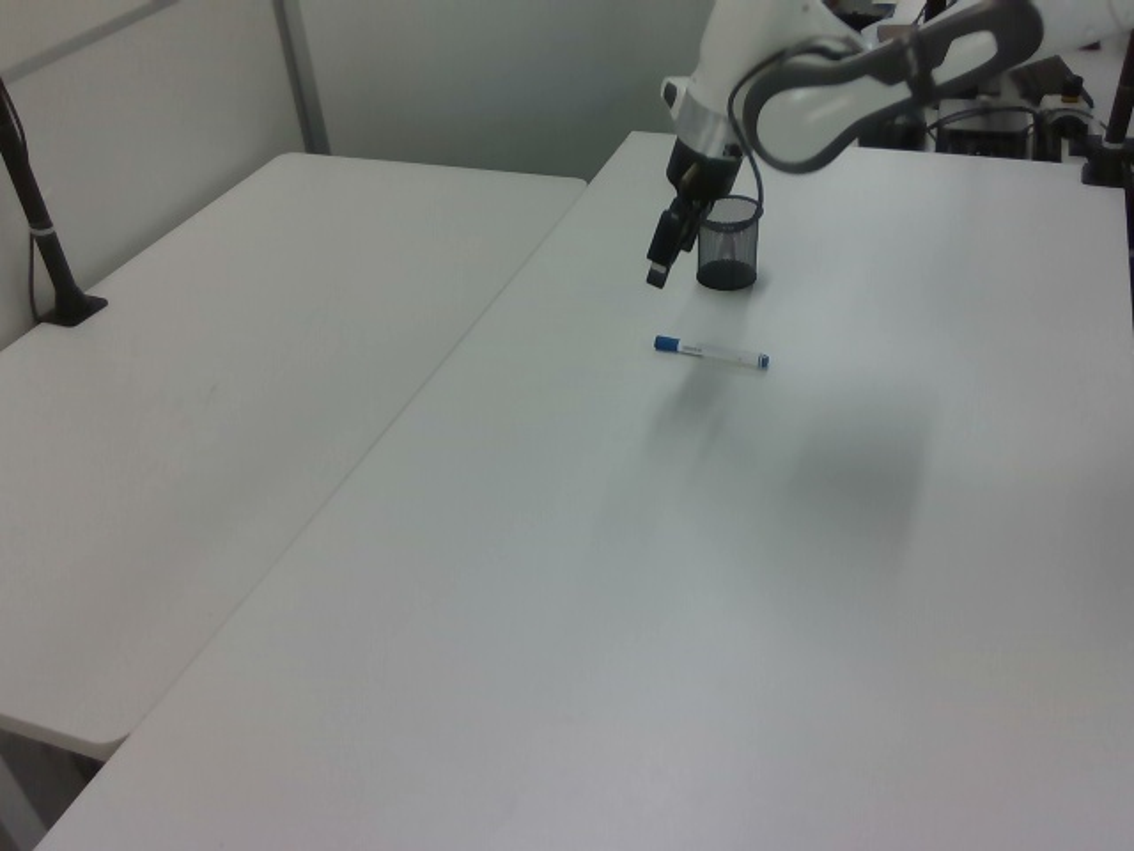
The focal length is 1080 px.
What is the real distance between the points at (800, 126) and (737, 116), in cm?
13.2
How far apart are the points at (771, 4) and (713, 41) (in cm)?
6.8
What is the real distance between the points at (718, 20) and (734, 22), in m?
0.020
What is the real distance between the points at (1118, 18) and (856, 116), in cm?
21.6
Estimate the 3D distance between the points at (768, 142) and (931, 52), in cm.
15.5
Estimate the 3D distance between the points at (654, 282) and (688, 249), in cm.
9.7
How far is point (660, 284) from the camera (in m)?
1.220
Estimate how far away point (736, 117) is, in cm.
107.9
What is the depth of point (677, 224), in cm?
114.1
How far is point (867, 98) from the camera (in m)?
0.934
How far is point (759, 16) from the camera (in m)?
1.007
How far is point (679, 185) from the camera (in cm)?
115.0
